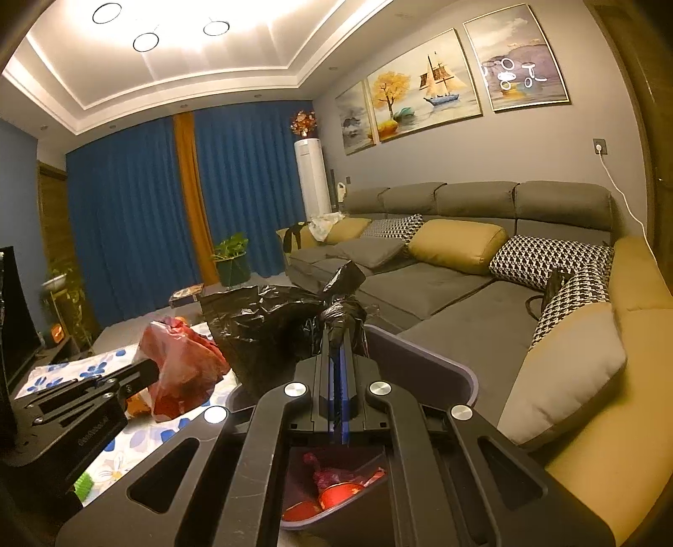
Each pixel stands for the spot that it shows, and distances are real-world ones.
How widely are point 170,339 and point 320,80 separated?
3.398 meters

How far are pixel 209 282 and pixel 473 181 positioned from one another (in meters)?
3.009

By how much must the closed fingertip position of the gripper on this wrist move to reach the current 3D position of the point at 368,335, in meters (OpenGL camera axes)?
(0.048, -0.049, -0.232)

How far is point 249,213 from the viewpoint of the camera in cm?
311.6

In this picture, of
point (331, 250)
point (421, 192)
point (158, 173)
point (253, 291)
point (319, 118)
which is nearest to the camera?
point (253, 291)

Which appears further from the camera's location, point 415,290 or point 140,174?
point 140,174

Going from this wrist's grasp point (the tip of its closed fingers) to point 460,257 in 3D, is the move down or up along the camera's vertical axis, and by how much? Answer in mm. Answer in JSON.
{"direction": "up", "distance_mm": 134}

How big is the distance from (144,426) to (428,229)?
1709mm

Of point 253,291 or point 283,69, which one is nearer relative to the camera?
point 253,291

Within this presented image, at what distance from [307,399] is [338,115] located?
10.900ft

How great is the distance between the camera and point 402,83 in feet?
5.829

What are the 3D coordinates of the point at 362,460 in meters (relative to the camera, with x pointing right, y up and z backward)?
(0.052, -0.337, -0.384)

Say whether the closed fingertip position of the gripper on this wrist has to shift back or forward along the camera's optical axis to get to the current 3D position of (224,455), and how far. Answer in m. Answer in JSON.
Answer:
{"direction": "back", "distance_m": 0.073}

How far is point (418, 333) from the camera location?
0.859 meters

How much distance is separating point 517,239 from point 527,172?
1.746ft

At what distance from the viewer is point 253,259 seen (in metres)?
3.254

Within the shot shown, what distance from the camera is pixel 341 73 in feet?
7.764

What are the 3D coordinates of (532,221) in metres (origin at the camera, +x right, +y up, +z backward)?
(1.122, 0.304, -1.132)

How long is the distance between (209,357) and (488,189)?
5.571 ft

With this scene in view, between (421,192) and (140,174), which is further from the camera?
(140,174)

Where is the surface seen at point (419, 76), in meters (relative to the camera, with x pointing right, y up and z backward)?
(0.704, 1.637, -1.596)

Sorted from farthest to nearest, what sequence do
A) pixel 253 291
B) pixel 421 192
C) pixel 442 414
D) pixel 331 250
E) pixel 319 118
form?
pixel 319 118, pixel 331 250, pixel 421 192, pixel 253 291, pixel 442 414

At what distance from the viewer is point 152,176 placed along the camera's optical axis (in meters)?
2.401

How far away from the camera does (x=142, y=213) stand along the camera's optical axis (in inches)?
95.97

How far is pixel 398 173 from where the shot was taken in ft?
7.427

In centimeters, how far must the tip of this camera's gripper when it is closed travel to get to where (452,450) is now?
8.1

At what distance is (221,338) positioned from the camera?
14.8 cm
